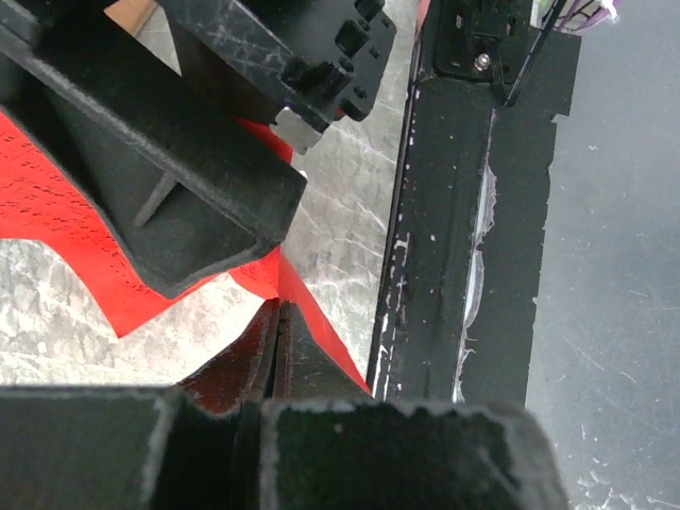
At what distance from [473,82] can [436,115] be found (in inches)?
1.57

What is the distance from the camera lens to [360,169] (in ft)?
1.20

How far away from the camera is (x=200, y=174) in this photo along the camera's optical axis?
8.8 centimetres

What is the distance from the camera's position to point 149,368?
13.54 inches

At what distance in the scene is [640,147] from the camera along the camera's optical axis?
380 mm

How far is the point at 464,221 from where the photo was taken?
36.8 cm

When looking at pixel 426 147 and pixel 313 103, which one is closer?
pixel 313 103

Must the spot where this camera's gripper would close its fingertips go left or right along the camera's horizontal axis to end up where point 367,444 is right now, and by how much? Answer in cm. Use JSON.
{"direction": "right", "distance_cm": 2.0}

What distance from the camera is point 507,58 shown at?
1.208 ft

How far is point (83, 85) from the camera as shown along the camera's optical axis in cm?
7.6

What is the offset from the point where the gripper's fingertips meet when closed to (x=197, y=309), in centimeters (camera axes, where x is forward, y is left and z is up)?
(20.1, 9.3, -2.4)

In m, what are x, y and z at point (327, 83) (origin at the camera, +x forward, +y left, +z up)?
(0.085, 0.002, 0.032)

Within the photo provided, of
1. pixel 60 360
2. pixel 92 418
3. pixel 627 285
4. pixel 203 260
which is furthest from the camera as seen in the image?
pixel 627 285

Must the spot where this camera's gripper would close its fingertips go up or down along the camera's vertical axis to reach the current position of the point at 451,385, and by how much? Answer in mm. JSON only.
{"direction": "down", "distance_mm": 82}

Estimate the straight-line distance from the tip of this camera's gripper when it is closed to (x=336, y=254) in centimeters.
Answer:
21.3

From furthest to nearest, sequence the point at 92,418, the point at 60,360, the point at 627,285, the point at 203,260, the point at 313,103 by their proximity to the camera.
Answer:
the point at 627,285, the point at 60,360, the point at 203,260, the point at 313,103, the point at 92,418

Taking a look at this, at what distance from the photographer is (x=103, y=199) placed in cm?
11.7

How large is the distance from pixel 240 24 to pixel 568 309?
14.21 inches

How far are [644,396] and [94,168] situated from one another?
41.6 cm

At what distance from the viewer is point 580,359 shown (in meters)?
0.37

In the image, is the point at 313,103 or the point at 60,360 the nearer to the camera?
the point at 313,103

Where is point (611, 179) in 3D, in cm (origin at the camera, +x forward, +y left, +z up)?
(37.7, -21.3, 6.0)

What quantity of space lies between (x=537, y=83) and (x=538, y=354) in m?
0.21

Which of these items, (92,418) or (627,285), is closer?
(92,418)

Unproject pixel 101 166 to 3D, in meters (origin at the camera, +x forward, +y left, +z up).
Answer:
(0.107, 0.058, 0.022)

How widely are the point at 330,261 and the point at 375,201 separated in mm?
59

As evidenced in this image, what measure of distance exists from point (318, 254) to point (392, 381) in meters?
0.11
